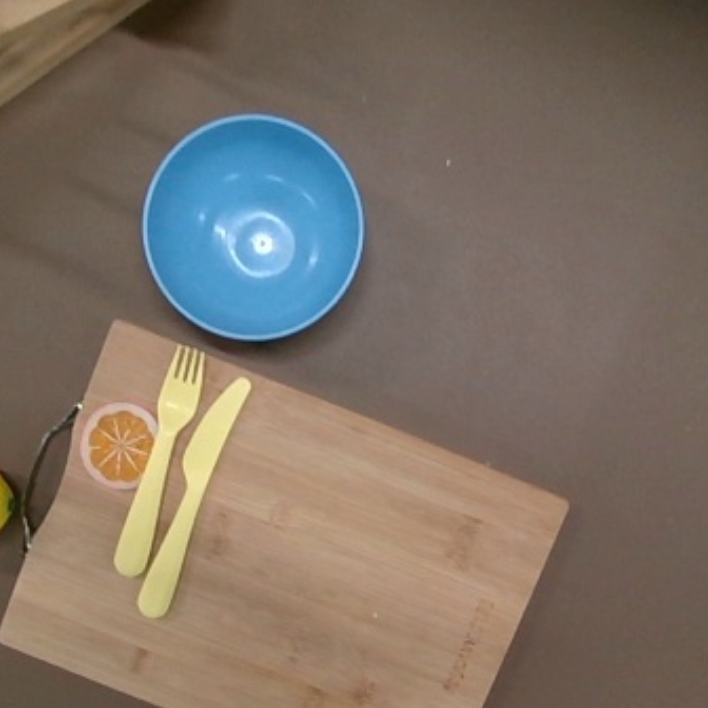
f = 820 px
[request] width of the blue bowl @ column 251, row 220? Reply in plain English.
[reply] The blue bowl @ column 251, row 220 is approximately 5.3 in in width.
